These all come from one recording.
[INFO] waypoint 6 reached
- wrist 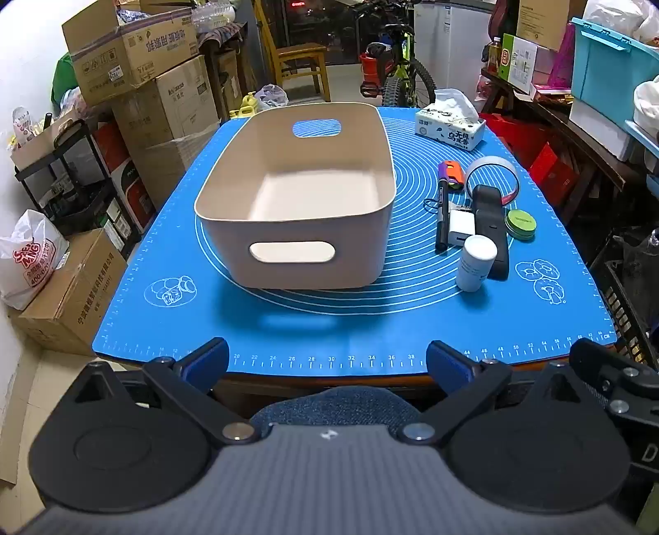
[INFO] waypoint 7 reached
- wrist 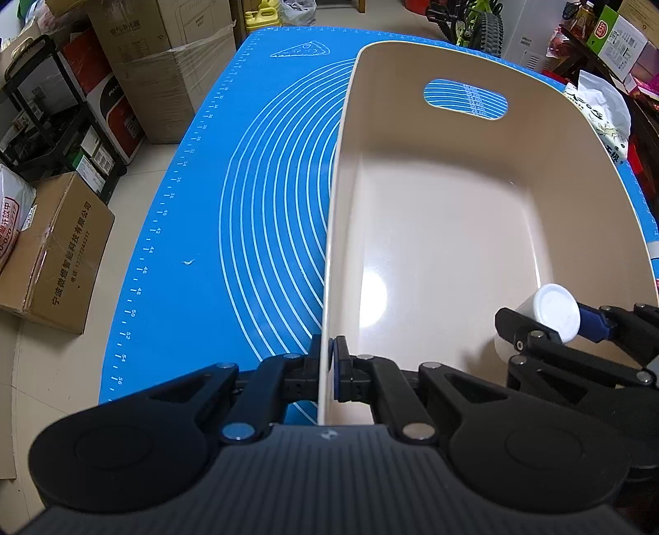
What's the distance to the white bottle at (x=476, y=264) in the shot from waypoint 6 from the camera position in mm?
298
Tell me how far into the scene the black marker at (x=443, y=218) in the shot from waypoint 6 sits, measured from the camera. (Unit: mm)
393
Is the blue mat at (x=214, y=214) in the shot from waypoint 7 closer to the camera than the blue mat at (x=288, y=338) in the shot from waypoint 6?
Yes.
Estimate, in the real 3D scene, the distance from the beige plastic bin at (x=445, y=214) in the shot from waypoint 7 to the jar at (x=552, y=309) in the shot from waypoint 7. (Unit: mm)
136
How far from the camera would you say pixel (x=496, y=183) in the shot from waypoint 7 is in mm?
272
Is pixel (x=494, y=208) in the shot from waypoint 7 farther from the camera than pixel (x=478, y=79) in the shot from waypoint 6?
No.
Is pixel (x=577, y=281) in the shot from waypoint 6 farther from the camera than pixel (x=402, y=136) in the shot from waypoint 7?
Yes.
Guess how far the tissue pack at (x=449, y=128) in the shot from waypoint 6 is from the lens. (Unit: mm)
546
